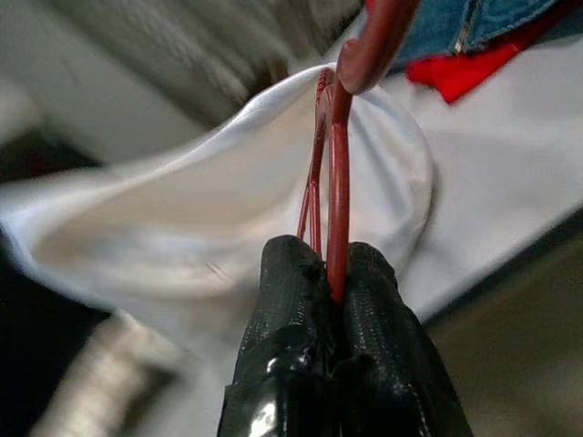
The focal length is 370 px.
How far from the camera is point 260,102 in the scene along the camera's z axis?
0.213 meters

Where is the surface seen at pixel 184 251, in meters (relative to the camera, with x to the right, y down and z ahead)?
(-0.071, 0.024, 0.246)

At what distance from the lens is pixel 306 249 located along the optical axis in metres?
0.077

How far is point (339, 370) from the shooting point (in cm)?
6.1

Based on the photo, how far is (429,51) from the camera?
0.312 meters

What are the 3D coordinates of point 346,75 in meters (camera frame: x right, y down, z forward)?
(0.011, -0.026, 0.067)

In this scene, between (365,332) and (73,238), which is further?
(73,238)

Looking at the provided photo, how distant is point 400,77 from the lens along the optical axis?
352 mm

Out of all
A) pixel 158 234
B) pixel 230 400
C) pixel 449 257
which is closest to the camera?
pixel 230 400

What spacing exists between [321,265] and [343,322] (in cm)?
1.3

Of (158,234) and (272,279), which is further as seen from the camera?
(158,234)

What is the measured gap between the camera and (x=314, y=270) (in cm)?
7.2

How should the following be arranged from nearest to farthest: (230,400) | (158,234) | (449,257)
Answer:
(230,400), (449,257), (158,234)

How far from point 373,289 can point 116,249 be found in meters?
0.212

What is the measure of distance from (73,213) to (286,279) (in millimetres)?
203

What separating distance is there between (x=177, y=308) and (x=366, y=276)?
0.205m

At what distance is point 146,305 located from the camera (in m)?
0.245

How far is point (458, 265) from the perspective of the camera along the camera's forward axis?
0.179 meters

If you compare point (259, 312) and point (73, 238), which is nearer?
point (259, 312)

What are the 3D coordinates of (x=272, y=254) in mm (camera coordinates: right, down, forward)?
(-4, 8, 77)

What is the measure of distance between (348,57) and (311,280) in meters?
0.042

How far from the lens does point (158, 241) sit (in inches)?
9.60
